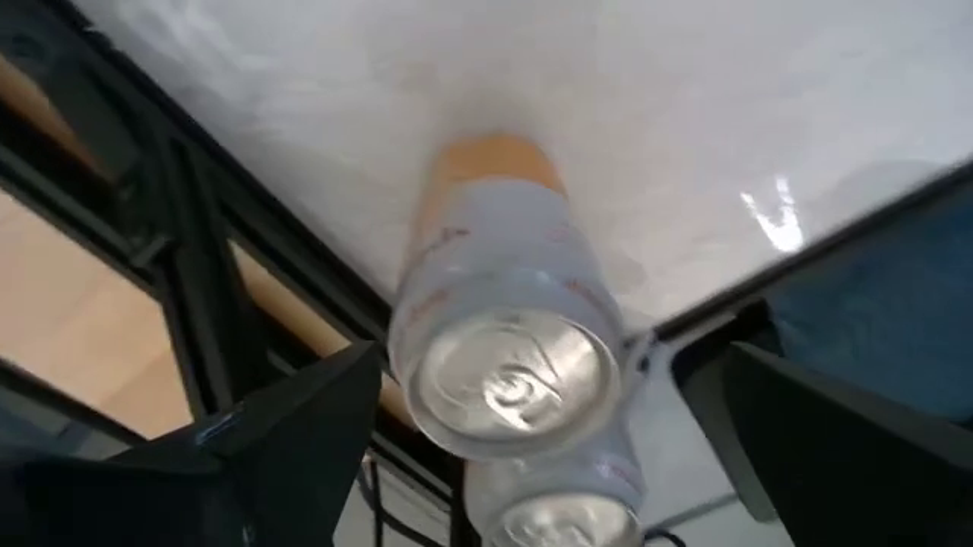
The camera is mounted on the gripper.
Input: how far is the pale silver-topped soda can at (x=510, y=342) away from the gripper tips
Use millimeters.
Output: 13 mm
